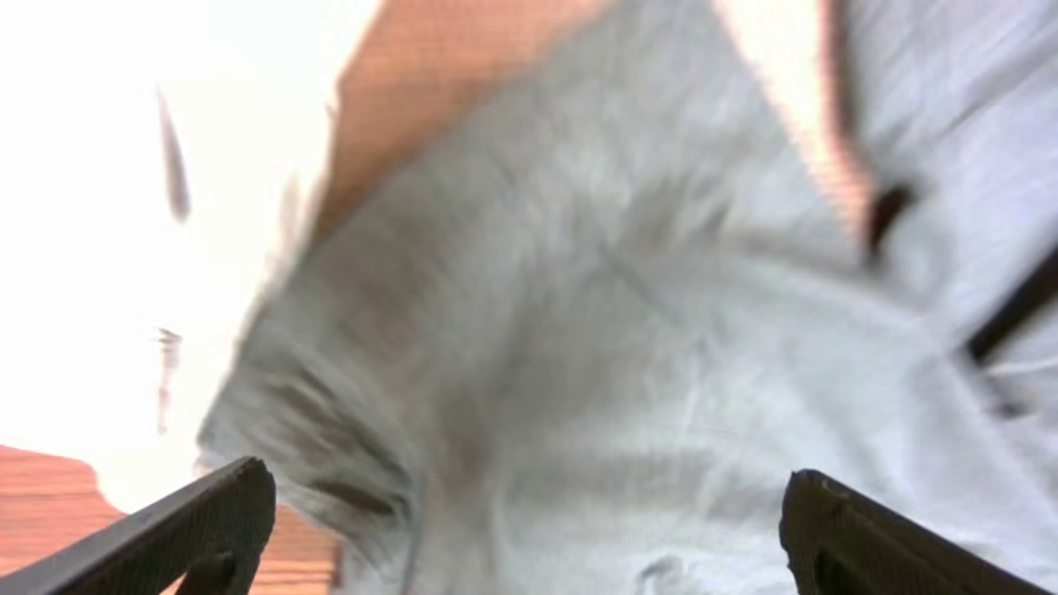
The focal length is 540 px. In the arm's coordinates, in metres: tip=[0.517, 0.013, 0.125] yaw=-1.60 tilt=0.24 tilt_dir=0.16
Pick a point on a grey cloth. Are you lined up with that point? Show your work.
Grey cloth: pixel (589, 336)
Going straight down, the gripper lands at: (543, 314)
Offset right in the image ≈ 0.019 m
Offset up in the image ≈ -0.009 m
Image right, in the arm's axes = (cos(yaw), sin(yaw)) = (cos(-1.60), sin(-1.60)) = (-0.029, -1.000)
Image up, in the arm's axes = (-sin(yaw), cos(yaw)) = (1.000, -0.029)
Move = offset right · image right + offset up · image up = 0.019 · (-0.029, -1.000) + (-0.009) · (1.000, -0.029) = (-0.010, -0.019) m
Goal = tip + move = (0.517, 0.013) + (-0.010, -0.019) = (0.507, -0.006) m
Distance to move = √((-0.010)² + (-0.019)²) = 0.021 m
Lined up (within 0.02 m)? 0.021 ≥ 0.02, so no
